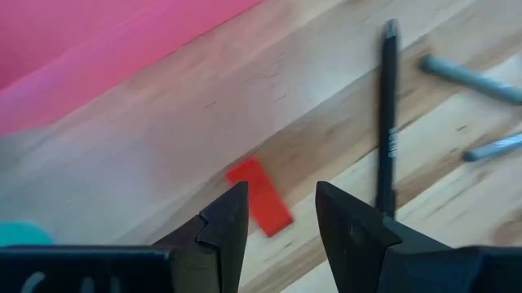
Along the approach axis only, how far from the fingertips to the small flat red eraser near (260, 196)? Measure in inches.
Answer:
~1.8 inches
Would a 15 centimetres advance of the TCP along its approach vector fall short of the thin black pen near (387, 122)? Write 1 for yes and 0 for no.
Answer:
0
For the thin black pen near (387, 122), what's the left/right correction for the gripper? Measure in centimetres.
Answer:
right 6.6 centimetres
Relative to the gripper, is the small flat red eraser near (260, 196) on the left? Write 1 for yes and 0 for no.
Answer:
1
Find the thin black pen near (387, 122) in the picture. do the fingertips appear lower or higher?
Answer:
lower
